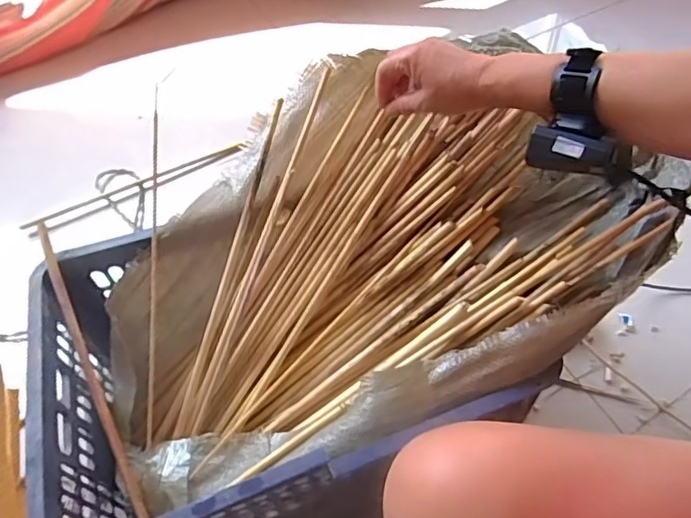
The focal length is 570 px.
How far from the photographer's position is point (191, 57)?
4.441 ft

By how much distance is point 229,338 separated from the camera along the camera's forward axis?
26.88 inches

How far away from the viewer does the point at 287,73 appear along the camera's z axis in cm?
141.3

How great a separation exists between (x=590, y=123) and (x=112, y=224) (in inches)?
34.90

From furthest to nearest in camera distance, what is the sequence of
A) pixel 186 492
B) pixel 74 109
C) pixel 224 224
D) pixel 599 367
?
1. pixel 74 109
2. pixel 599 367
3. pixel 224 224
4. pixel 186 492

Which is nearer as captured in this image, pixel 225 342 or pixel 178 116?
pixel 225 342

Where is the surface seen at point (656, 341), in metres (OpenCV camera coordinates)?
(0.491, 0.131, 0.865)

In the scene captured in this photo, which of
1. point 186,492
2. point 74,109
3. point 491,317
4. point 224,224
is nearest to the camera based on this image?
point 491,317

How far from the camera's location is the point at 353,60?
2.188ft

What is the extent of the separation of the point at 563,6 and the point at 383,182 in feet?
3.708

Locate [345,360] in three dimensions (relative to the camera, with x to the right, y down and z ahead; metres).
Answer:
(0.002, 0.115, 0.650)

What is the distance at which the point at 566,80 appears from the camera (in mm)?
439

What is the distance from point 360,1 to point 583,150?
130.6 centimetres

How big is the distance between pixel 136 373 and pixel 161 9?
1111 mm

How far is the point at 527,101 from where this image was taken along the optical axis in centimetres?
48.1

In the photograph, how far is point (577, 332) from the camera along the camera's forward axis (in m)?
0.516

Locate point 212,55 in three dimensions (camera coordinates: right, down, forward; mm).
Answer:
(-315, -487, 1368)

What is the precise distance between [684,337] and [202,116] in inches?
43.61

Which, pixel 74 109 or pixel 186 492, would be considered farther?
pixel 74 109

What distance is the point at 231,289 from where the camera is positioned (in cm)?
68.5

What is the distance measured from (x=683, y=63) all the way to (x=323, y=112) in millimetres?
390

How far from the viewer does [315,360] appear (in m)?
0.662

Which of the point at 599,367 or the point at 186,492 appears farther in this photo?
the point at 599,367
